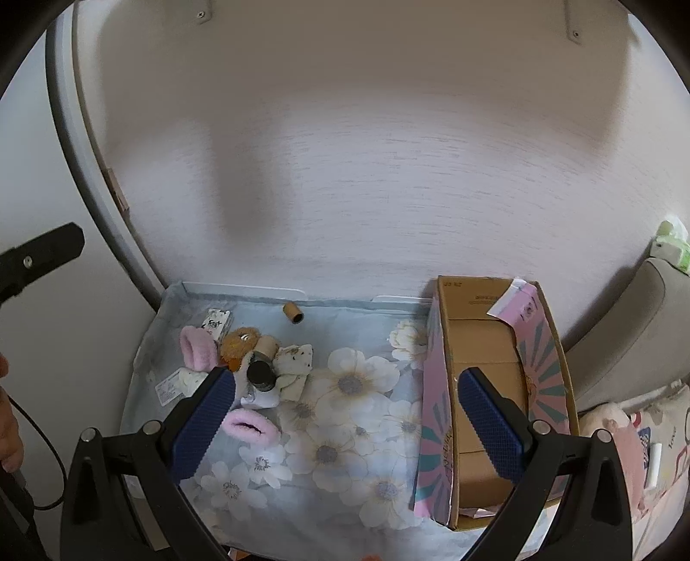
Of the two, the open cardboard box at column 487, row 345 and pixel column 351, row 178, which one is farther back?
the open cardboard box at column 487, row 345
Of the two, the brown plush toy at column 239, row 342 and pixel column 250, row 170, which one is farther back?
the brown plush toy at column 239, row 342
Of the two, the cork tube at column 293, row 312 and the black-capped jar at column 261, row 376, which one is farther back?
the cork tube
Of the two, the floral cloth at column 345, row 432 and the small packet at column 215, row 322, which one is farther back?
the small packet
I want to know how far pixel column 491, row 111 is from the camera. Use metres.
0.178 metres
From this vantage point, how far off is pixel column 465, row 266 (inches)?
13.3 inches
